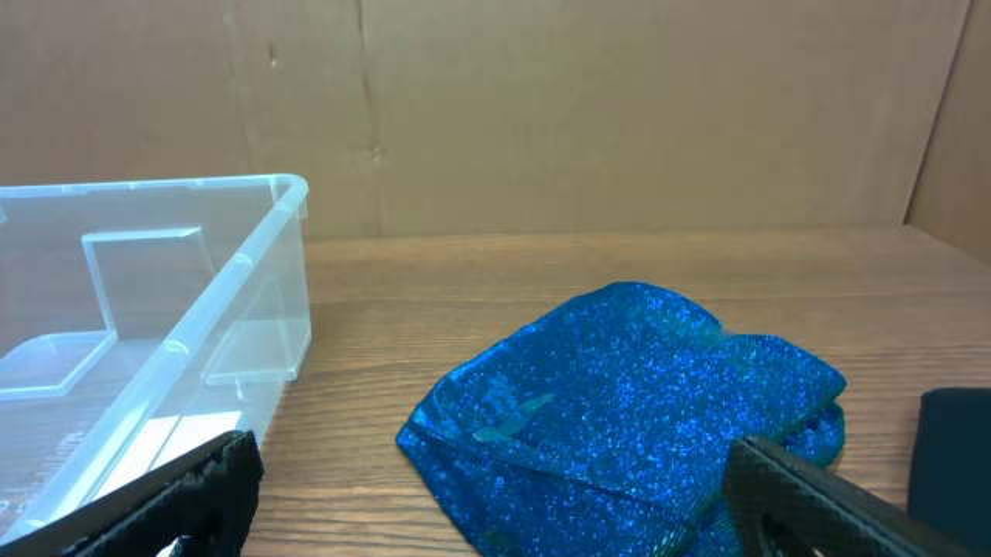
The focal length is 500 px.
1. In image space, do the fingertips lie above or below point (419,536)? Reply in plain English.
In the frame, the fingertips are above point (419,536).
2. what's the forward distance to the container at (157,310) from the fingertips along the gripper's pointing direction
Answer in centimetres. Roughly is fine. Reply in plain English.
The container at (157,310) lies ahead of the gripper tips, along the gripper axis, by 30 cm.
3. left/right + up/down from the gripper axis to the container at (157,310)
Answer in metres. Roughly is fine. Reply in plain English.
To center the container at (157,310) on the tool axis, the gripper moves 0.29 m to the left and 0.13 m down.
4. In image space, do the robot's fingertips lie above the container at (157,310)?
No.
